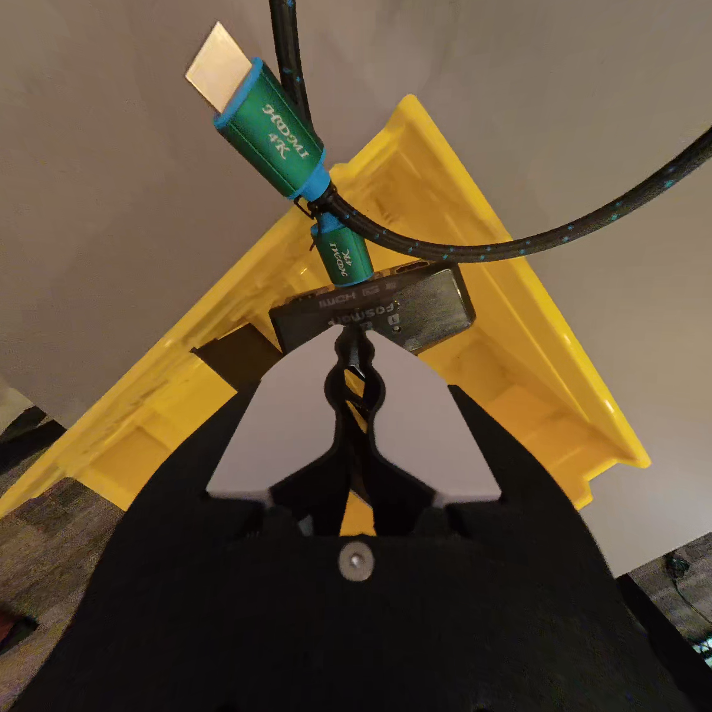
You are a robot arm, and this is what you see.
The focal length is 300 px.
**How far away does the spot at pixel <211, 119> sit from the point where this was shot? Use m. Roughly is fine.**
The camera sees the spot at pixel <211, 119> at a depth of 0.19 m.

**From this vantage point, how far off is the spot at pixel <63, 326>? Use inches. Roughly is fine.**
The spot at pixel <63, 326> sits 9 in from the camera.

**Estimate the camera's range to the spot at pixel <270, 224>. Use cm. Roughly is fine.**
From the viewpoint of this photo, the spot at pixel <270, 224> is 21 cm away.

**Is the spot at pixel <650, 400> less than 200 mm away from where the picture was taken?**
No

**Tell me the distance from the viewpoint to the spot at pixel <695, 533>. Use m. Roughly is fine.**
From the lens, the spot at pixel <695, 533> is about 0.32 m away.

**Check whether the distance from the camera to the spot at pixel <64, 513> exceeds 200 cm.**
No

